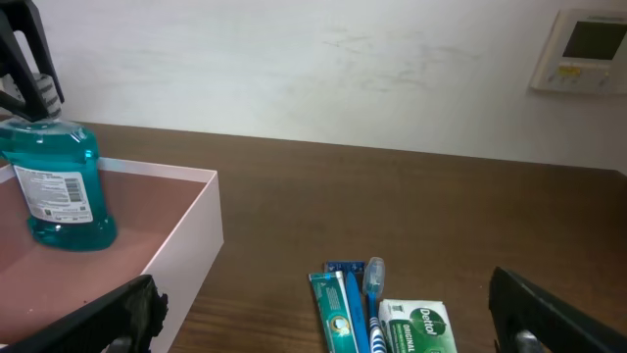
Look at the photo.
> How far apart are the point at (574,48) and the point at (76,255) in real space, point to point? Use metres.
0.767 metres.
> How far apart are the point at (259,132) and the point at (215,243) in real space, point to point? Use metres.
0.344 metres.
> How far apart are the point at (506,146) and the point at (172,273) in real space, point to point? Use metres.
0.633 metres.
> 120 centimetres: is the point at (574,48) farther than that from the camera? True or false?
False.
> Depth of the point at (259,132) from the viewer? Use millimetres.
638 millimetres.
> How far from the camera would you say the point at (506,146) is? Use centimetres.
62.0 centimetres.
